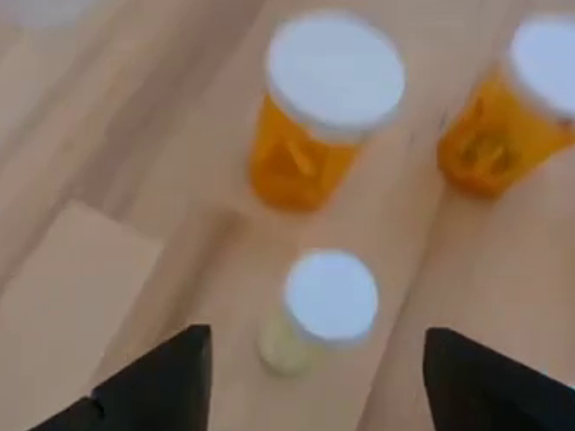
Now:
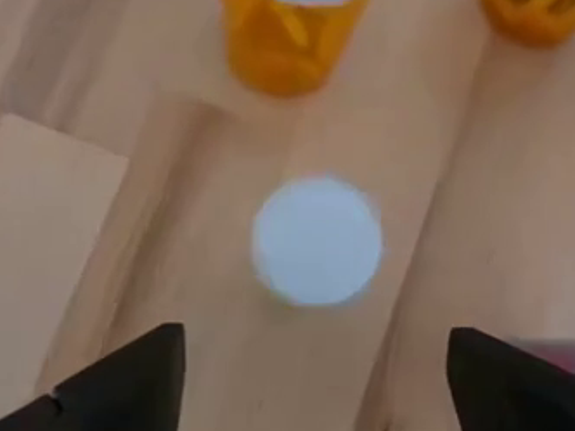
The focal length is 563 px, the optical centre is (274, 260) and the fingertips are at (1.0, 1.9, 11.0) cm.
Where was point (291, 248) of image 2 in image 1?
[313, 299]
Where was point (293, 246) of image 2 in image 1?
[314, 298]
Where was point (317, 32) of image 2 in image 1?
[322, 167]
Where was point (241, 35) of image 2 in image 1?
[264, 164]
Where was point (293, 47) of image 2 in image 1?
[302, 176]
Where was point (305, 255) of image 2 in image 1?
[323, 304]
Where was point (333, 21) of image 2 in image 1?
[333, 161]
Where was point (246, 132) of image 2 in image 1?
[260, 238]
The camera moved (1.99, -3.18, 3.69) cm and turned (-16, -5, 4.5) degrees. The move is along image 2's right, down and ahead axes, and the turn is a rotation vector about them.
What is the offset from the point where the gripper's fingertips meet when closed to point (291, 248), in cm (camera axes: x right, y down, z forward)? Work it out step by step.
Same point in image 1: (313, 299)
Lens distortion: small
Without the rotation = (313, 299) rotated by (16, 5, -4.5) degrees = (361, 134)
Parallax in y = 134 - 248 = -114 px
Pixels from centre = 134 - 260 = -126 px
Depth = (focal length × move down - pixels from centre × move ahead) / parallax = (563 × (-3.18) - (-126) × 3.69) / (-114) = (-1790.34 - (-464.94)) / (-114) = -1325.4 / (-114) = 11.6 cm
Right of the camera = (x - centre x) × depth / focal length = (291 - 274) × 11.6 / 563 = 0.4 cm
Down from the camera = (y - centre y) × depth / focal length = (248 - 260) × 11.6 / 563 = -0.2 cm
Offset = (right, down, depth) - fingertips = (0.4, -0.2, 11.6) - (1.0, 1.9, 11.0) = (-0.6, -2.1, 0.6) cm
Between the fingers? no
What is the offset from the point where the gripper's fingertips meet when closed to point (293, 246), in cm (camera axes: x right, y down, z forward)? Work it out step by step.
Same point in image 1: (314, 298)
Lens distortion: small
Without the rotation = (314, 298) rotated by (16, 5, -4.5) degrees = (362, 133)
Parallax in y = 133 - 246 = -113 px
Pixels from centre = 133 - 260 = -127 px
Depth = (focal length × move down - pixels from centre × move ahead) / parallax = (563 × (-3.18) - (-127) × 3.69) / (-113) = (-1790.34 - (-468.63)) / (-113) = -1321.71 / (-113) = 11.7 cm
Right of the camera = (x - centre x) × depth / focal length = (293 - 274) × 11.7 / 563 = 0.4 cm
Down from the camera = (y - centre y) × depth / focal length = (246 - 260) × 11.7 / 563 = -0.3 cm
Offset = (right, down, depth) - fingertips = (0.4, -0.3, 11.7) - (1.0, 1.9, 11.0) = (-0.6, -2.2, 0.7) cm
Between the fingers? no
